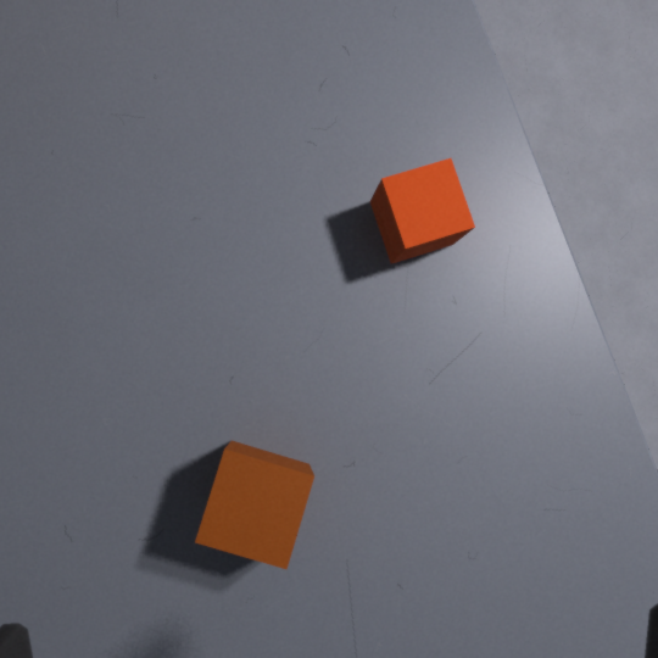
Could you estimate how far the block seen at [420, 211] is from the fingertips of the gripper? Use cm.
15.2 centimetres.
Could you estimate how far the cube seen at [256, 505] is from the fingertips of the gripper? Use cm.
9.9 centimetres.
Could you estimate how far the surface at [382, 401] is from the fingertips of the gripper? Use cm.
13.8 centimetres.
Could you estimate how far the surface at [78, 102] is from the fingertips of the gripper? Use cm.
22.0 centimetres.
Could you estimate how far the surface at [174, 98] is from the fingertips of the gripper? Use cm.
21.0 centimetres.
